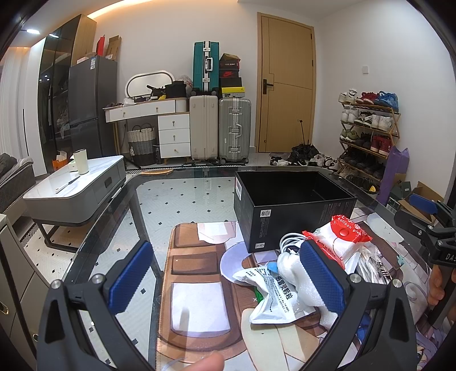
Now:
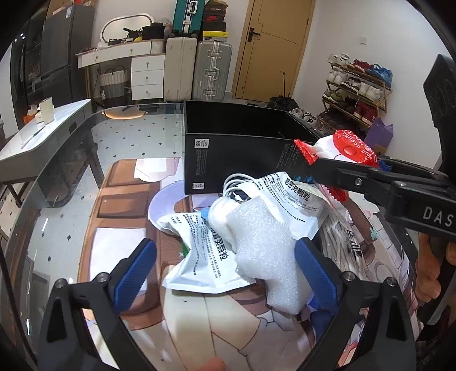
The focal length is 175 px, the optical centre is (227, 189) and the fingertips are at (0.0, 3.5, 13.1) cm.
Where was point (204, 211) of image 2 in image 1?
[269, 264]
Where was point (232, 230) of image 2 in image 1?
[296, 276]
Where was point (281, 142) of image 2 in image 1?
[322, 203]
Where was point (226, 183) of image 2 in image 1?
[282, 241]
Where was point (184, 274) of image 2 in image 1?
[265, 311]
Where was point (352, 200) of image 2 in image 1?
[379, 237]
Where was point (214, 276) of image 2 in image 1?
[284, 311]
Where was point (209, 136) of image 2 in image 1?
[271, 207]
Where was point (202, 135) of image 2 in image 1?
[266, 206]
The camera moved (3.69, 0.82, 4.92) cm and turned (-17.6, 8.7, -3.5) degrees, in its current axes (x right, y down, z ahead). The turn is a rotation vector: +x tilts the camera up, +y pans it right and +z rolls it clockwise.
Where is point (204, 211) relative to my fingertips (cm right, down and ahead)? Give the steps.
In image 1: (269, 264)
Lens distortion: too large to triangulate
Estimated depth: about 15.5 cm
Right of the camera = (x - centre x) * depth / focal length = (204 - 227) * 15.5 / 175 = -2.0 cm
Down from the camera = (y - centre y) * depth / focal length = (211 - 189) * 15.5 / 175 = 1.9 cm
Offset = (right, down, depth) - fingertips = (-2.0, 1.9, 15.5) - (0.0, 3.5, 13.1) = (-2.0, -1.6, 2.4) cm
If I closed now, would that point be between the fingertips? no
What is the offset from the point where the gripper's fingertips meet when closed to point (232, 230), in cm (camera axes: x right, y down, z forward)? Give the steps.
In image 1: (296, 276)
Lens distortion: too large to triangulate
Estimated depth: about 12.2 cm
Right of the camera = (x - centre x) * depth / focal length = (232 - 227) * 12.2 / 175 = 0.3 cm
Down from the camera = (y - centre y) * depth / focal length = (230 - 189) * 12.2 / 175 = 2.9 cm
Offset = (right, down, depth) - fingertips = (0.3, 2.9, 12.2) - (0.0, 3.5, 13.1) = (0.3, -0.6, -0.9) cm
If I closed now, would that point be between the fingertips? yes
